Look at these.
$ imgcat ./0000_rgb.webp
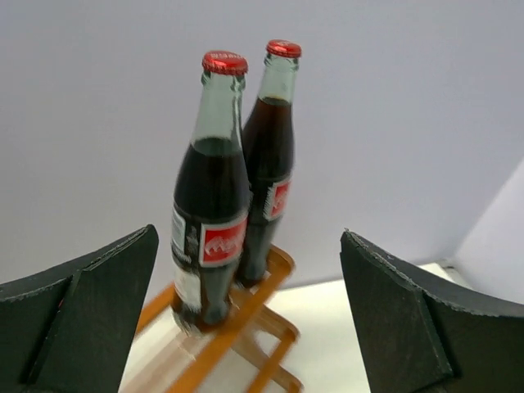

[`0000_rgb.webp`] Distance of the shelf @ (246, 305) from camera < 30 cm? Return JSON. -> {"result": false}
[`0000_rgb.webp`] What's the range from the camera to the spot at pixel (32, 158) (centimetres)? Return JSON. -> {"result_cm": 41.6}
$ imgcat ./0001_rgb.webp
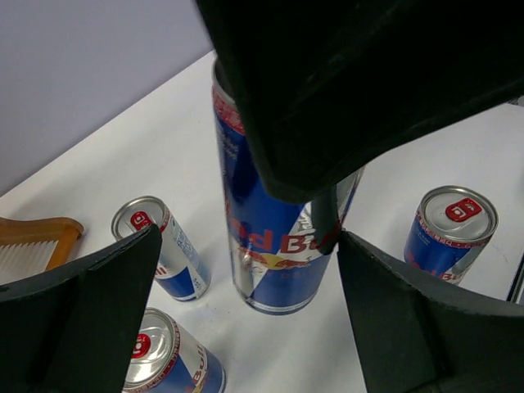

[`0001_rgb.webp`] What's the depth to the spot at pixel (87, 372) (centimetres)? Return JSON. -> {"result_cm": 8.9}
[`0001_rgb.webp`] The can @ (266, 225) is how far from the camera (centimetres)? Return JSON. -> {"result_cm": 11.2}
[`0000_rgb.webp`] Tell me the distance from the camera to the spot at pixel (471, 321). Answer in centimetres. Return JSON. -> {"result_cm": 5.7}
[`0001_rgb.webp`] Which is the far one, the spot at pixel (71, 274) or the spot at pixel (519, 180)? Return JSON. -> {"result": "spot at pixel (519, 180)"}
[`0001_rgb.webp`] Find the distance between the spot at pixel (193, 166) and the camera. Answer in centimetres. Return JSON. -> {"result_cm": 51.8}
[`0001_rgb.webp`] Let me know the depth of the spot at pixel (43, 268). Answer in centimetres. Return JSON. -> {"result_cm": 43.7}
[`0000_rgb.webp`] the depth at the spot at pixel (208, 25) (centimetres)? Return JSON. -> {"result_cm": 38.7}
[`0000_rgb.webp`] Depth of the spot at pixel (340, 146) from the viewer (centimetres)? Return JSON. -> {"result_cm": 55.9}
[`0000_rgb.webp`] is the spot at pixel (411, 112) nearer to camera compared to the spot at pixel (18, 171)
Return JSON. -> {"result": false}
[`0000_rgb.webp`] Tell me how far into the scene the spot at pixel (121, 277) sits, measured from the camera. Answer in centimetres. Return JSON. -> {"result_cm": 11.3}
